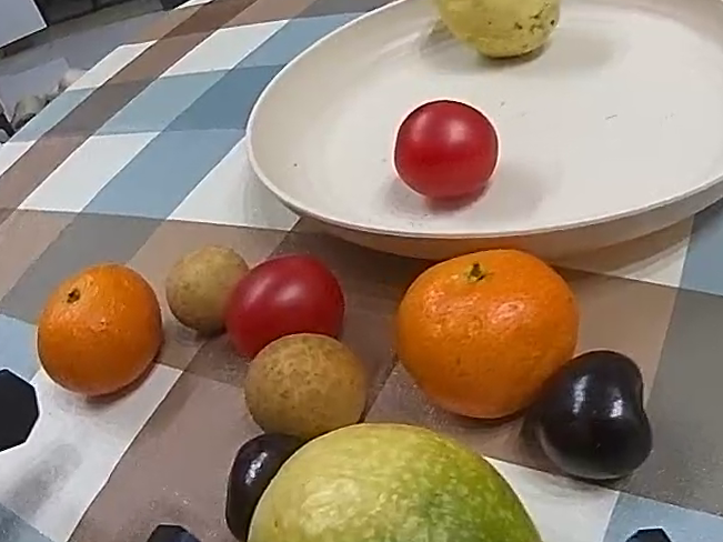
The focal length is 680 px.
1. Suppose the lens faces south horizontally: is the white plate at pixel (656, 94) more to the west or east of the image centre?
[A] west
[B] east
A
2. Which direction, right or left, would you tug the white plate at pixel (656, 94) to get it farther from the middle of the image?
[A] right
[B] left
A
